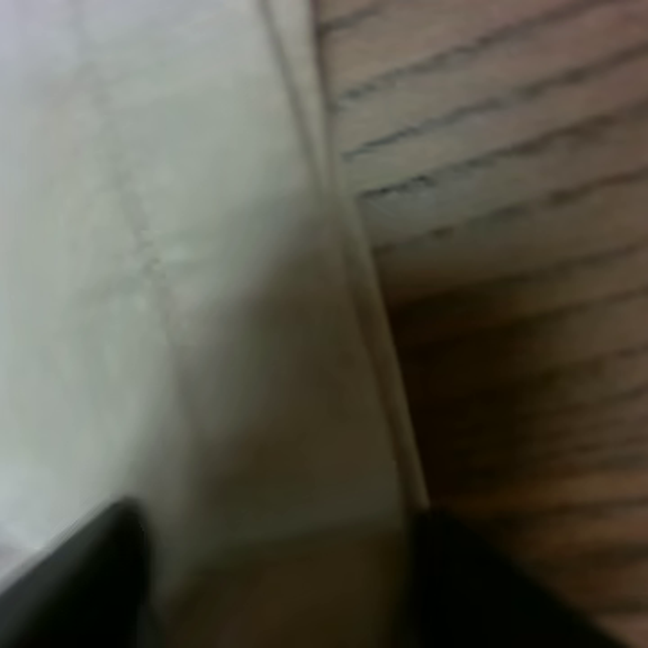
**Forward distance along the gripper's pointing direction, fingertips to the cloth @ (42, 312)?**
Approximately 2.7 cm

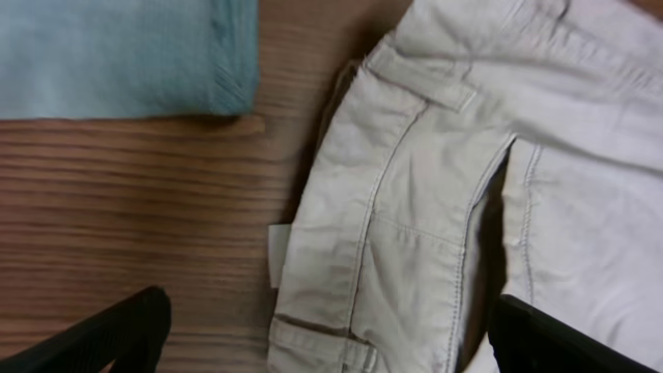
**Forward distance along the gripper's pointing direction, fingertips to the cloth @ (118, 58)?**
Approximately 7.9 cm

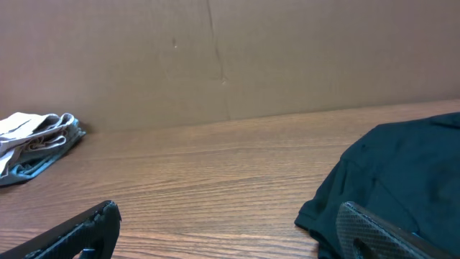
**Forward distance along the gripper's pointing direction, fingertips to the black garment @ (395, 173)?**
Approximately 19.3 cm

